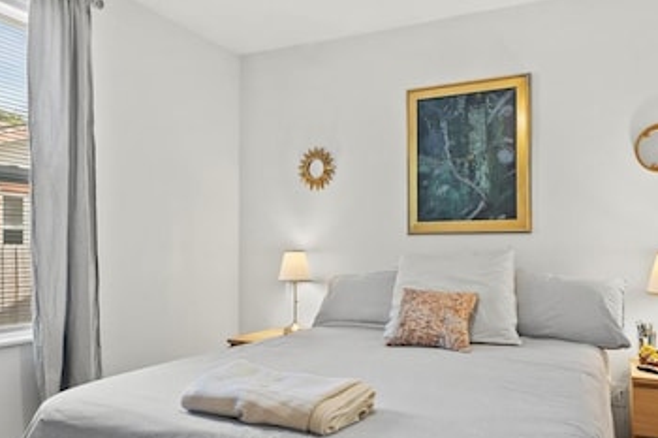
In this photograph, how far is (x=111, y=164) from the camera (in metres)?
3.30

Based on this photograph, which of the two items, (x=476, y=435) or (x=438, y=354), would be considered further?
(x=438, y=354)

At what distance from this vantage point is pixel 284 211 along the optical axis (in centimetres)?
405

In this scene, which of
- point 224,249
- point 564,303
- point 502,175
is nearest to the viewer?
point 564,303

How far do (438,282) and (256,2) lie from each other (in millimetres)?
2031

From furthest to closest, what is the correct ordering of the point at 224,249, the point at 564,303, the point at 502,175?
the point at 224,249 → the point at 502,175 → the point at 564,303

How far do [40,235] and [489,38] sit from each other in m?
2.74

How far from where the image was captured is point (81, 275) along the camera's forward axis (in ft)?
9.56

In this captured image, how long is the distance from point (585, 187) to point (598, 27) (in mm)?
916

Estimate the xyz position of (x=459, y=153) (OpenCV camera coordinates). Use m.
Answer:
(0.84, -0.41, 3.39)

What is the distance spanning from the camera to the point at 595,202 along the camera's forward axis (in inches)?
117

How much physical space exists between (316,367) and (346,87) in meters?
2.33

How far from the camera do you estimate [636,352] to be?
109 inches

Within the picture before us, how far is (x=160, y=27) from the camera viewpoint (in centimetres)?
368

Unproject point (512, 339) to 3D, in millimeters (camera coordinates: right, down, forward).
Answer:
(889, 581, 2506)

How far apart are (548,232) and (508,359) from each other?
3.98 ft

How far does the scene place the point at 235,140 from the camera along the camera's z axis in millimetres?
4266

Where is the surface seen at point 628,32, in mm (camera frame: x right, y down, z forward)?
(1687, -1039, 2943)

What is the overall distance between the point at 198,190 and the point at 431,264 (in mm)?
1806

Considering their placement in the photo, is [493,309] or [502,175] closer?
[493,309]

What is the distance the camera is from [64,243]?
2855 millimetres

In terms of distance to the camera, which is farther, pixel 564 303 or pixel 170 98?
pixel 170 98

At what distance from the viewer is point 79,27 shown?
3.03m
